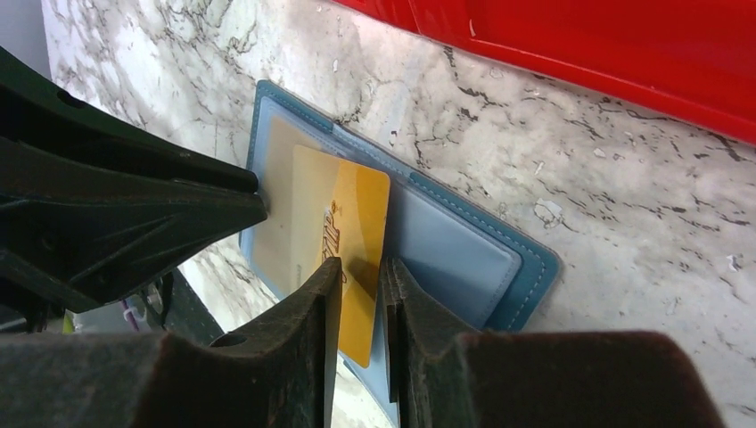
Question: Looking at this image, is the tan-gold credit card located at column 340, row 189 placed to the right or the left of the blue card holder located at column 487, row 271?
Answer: left

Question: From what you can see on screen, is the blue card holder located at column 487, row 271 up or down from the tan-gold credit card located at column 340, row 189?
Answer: down

